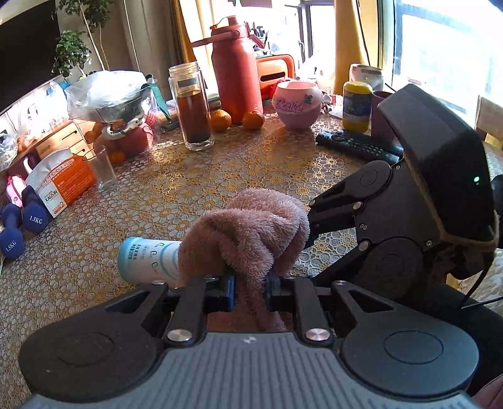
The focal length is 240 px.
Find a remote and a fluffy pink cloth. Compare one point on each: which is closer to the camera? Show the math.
Remote: pixel (355, 145), depth ≈ 38.8 cm
Fluffy pink cloth: pixel (248, 230), depth ≈ 12.6 cm
Compare the depths: 12.6 < 38.8
Closer to the camera: fluffy pink cloth
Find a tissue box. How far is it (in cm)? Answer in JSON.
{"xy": [61, 181], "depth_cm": 35.6}
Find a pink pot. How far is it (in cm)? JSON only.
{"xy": [297, 105], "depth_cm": 42.1}
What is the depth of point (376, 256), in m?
0.126
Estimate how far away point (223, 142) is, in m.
0.484
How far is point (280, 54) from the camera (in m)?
0.580
